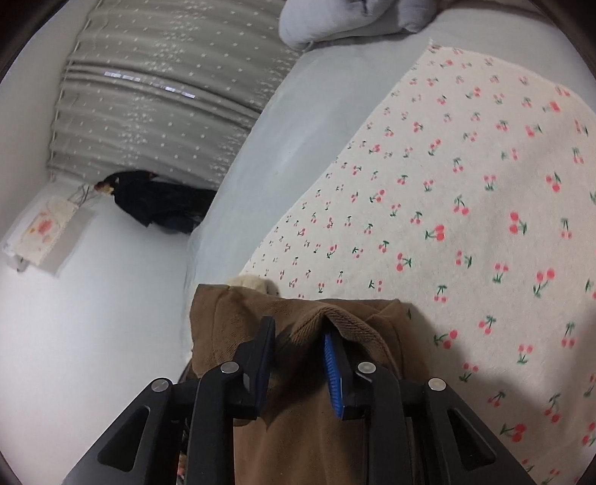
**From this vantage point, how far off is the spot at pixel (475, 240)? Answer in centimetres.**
Somewhere near 13 cm.

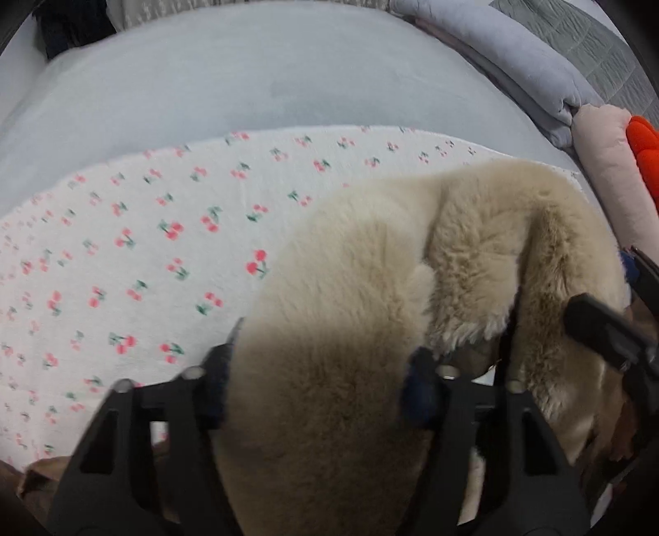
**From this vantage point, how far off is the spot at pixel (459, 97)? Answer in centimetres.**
Somewhere near 28 cm.

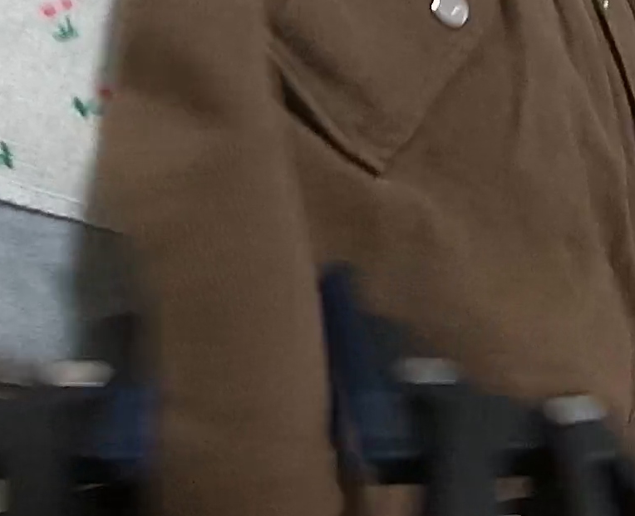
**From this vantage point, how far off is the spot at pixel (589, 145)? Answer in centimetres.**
Somewhere near 18 cm.

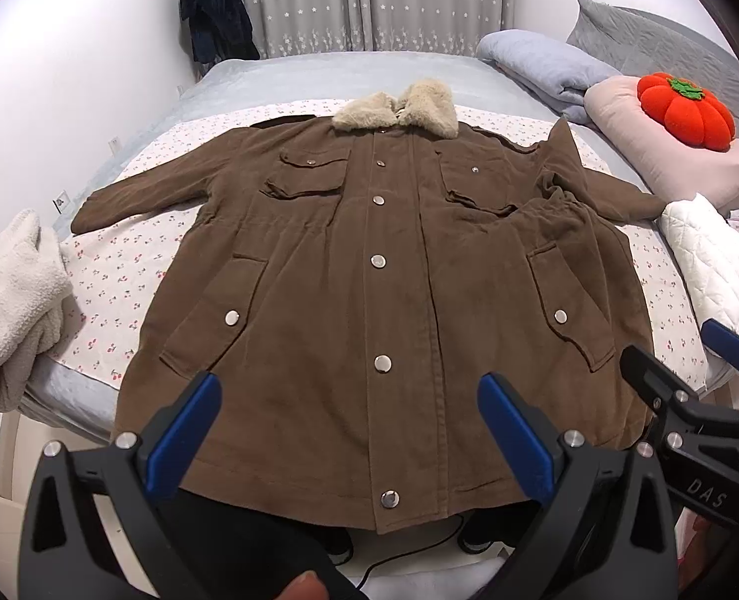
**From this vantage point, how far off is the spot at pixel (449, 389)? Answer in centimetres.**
Somewhere near 24 cm.

